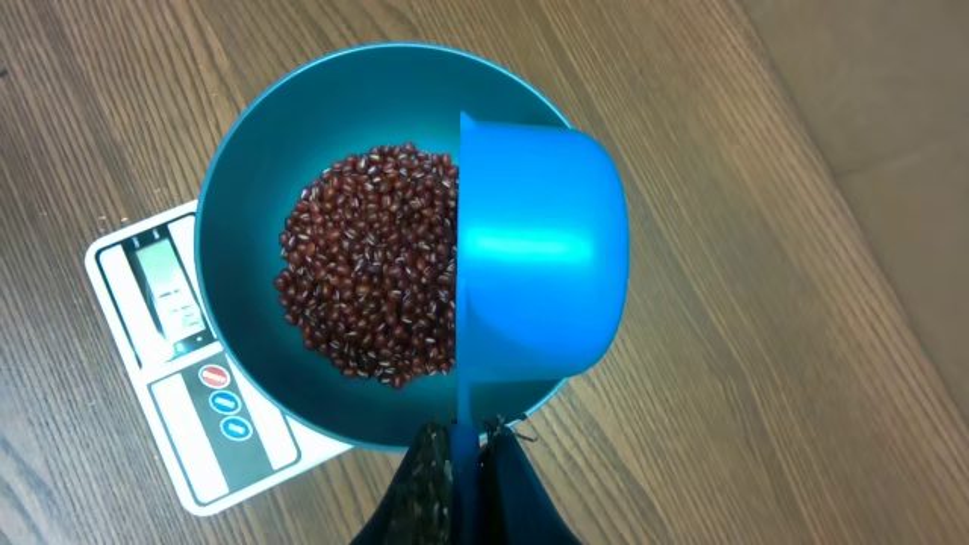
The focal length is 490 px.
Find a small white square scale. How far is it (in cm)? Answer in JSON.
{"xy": [233, 447], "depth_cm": 24.6}
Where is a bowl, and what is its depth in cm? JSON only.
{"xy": [385, 93], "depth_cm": 22.8}
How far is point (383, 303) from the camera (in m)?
0.237
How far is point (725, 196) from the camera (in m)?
0.352
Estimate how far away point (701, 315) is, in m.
0.333
